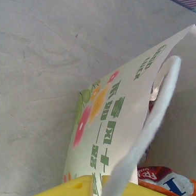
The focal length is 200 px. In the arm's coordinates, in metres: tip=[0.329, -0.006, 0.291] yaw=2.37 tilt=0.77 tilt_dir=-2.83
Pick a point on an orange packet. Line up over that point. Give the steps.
Orange packet: pixel (194, 194)
Going straight down, the gripper lands at: (29, 161)
Offset right in the image: about 0.125 m
Offset up in the image: about -0.024 m
Image right, in the arm's axes = (cos(yaw), sin(yaw)) = (cos(2.37), sin(2.37)) = (-0.717, 0.697)
Image up, in the arm's axes = (-sin(yaw), cos(yaw)) = (-0.697, -0.717)
Move = offset right * image right + offset up * image up = 0.125 * (-0.717, 0.697) + (-0.024) * (-0.697, -0.717) = (-0.073, 0.104) m
Target = tip + move = (0.329, -0.006) + (-0.073, 0.104) = (0.256, 0.098) m
Distance to move = sqrt((-0.073)^2 + 0.104^2) = 0.127 m
Lined up before moving (within 0.02 m)? 0.127 >= 0.02, so no
